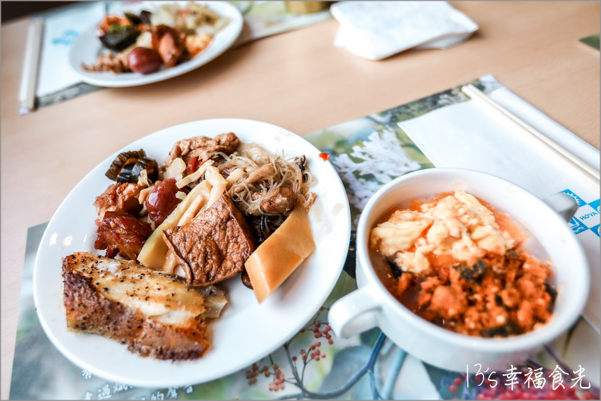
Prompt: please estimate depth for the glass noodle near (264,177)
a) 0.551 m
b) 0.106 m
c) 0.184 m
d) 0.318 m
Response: d) 0.318 m

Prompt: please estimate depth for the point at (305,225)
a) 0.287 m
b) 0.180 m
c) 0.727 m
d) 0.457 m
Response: a) 0.287 m

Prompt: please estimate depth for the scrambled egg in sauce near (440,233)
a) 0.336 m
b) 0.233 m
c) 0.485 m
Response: b) 0.233 m

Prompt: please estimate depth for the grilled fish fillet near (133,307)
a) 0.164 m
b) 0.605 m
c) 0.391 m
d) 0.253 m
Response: d) 0.253 m

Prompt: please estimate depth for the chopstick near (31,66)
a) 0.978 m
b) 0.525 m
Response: b) 0.525 m

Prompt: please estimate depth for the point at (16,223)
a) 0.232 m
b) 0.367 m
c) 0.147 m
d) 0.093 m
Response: b) 0.367 m

